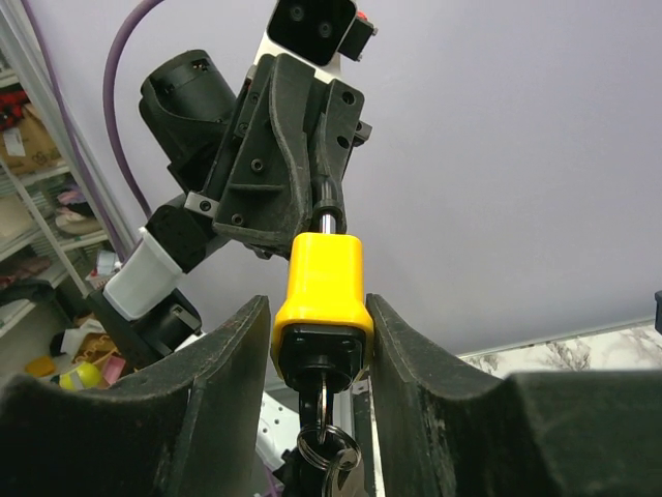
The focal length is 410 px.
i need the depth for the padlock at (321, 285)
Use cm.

11.7

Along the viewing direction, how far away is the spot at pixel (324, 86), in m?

0.222

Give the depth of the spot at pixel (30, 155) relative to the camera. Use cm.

196.0

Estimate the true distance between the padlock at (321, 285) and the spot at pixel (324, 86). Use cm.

14.4

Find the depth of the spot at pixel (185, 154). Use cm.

28.9

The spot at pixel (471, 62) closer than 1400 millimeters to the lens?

yep

